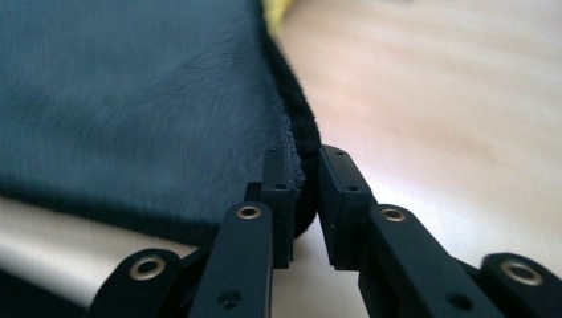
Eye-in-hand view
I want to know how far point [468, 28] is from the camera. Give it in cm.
22.1 centimetres.
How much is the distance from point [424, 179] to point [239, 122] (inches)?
4.1 inches.
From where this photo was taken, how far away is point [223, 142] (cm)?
14.3 centimetres.
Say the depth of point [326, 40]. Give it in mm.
207 millimetres.
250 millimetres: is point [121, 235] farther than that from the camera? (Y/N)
N.
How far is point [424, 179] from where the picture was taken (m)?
0.156 metres.
